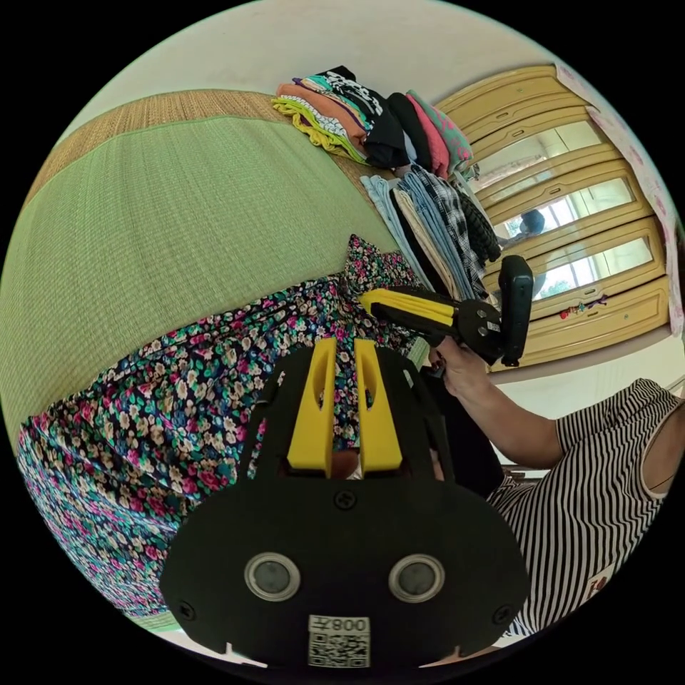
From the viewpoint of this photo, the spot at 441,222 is 46 cm away.
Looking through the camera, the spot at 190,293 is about 21 cm away.
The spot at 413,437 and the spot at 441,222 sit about 60 cm from each other.
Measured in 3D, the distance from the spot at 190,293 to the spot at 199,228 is 11 cm.
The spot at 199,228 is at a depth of 23 cm.
